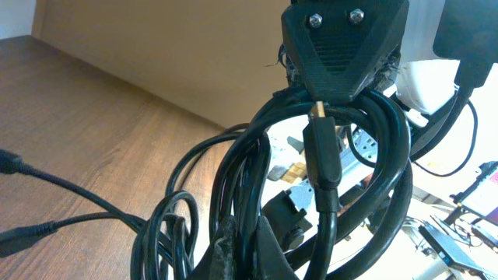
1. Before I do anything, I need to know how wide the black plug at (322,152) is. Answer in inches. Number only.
0.5
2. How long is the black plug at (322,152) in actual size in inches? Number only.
1.8
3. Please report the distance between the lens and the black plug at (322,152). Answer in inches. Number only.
3.6
